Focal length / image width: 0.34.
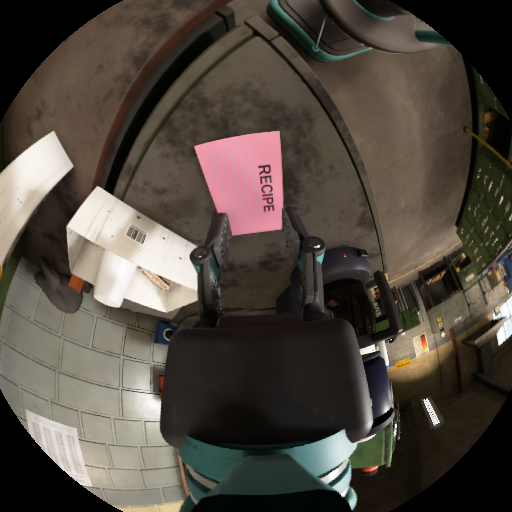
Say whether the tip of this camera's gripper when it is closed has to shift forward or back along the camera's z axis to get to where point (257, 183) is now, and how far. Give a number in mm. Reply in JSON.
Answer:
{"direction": "forward", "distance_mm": 32}

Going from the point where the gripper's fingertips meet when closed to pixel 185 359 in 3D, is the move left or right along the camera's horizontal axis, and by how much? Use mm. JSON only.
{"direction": "left", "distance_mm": 24}

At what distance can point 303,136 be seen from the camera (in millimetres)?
127

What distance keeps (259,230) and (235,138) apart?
12.3cm

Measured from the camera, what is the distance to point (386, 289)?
0.646ft

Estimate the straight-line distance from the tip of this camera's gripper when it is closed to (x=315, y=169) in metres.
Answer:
0.095

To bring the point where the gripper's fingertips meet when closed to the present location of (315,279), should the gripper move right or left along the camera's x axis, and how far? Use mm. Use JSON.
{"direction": "right", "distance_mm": 30}

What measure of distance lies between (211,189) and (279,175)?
0.234 feet

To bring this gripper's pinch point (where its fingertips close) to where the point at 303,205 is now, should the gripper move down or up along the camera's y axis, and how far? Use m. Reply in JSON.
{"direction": "up", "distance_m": 0.041}

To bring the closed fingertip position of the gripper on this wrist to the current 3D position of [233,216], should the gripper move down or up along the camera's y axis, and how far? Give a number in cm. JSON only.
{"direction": "up", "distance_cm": 2.8}

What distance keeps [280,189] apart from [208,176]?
0.076m

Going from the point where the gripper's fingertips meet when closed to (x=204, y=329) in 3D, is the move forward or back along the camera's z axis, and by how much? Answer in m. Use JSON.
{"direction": "back", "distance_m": 0.077}

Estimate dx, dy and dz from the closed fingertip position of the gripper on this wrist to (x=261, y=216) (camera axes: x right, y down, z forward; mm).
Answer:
(6, -28, 70)

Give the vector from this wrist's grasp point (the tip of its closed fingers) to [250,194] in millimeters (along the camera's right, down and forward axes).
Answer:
(-6, -46, 43)

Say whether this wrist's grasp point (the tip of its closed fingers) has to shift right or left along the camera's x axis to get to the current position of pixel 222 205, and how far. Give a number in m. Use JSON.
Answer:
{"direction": "left", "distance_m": 0.038}

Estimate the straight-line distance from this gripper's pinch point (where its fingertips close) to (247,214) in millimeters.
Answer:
73

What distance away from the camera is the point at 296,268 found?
30.2 centimetres

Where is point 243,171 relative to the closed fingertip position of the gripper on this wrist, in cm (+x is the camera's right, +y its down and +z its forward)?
(-1.2, -6.2, 2.0)

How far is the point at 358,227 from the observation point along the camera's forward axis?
0.231 m

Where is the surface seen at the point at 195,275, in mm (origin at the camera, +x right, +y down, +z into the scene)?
(-81, 26, 221)
